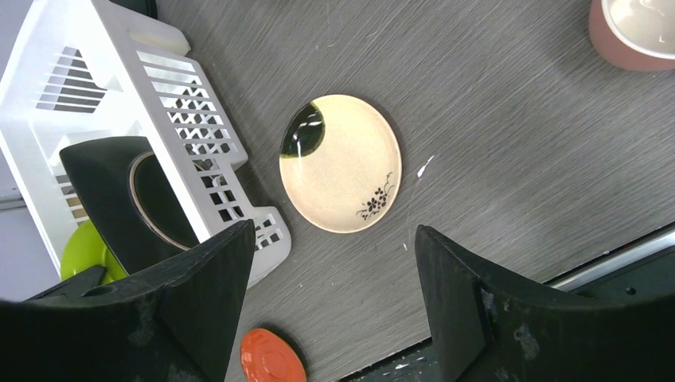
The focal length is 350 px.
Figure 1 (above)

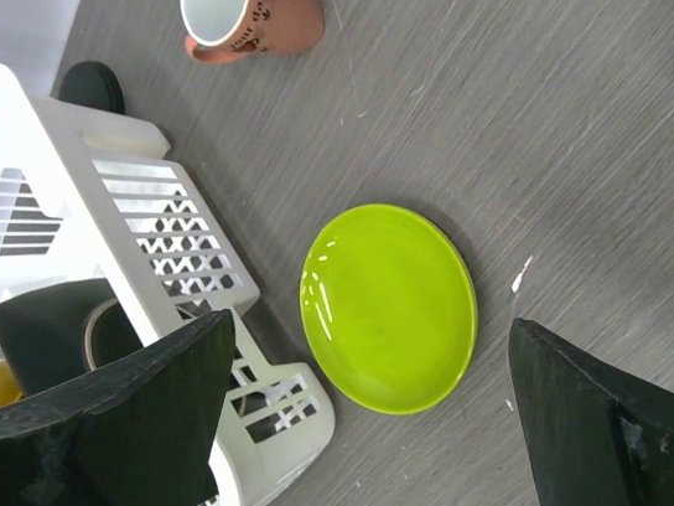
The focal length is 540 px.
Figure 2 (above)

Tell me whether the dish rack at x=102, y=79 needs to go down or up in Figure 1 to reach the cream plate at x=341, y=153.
down
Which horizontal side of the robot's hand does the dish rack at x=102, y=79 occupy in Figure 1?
left
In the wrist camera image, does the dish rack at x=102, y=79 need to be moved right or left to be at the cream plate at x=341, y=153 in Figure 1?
right
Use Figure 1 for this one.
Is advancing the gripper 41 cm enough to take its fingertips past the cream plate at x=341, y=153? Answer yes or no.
yes
